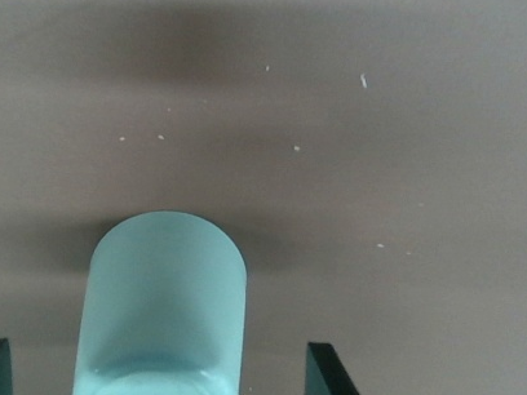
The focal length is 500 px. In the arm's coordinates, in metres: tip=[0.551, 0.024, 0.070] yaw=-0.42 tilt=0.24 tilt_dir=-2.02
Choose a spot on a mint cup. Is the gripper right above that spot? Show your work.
Mint cup: pixel (163, 315)
Going straight down, the gripper lands at: (164, 354)
Error right in the picture ~ -0.001 m
Error up in the picture ~ 0.005 m
Picture right, in the arm's axes = (cos(yaw), sin(yaw)) = (cos(-0.42), sin(-0.42)) = (0.913, -0.408)
Picture up, in the arm's axes = (-sin(yaw), cos(yaw)) = (0.408, 0.913)
Move = error right * picture right + error up * picture up = -0.001 * (0.913, -0.408) + 0.005 * (0.408, 0.913) = (0.001, 0.005) m
New position = tip + move = (0.551, 0.024) + (0.001, 0.005) = (0.552, 0.029) m
Length of the move = sqrt(0.001**2 + 0.005**2) = 0.005 m
Lined up (within 0.02 m)? 0.005 < 0.02, so yes
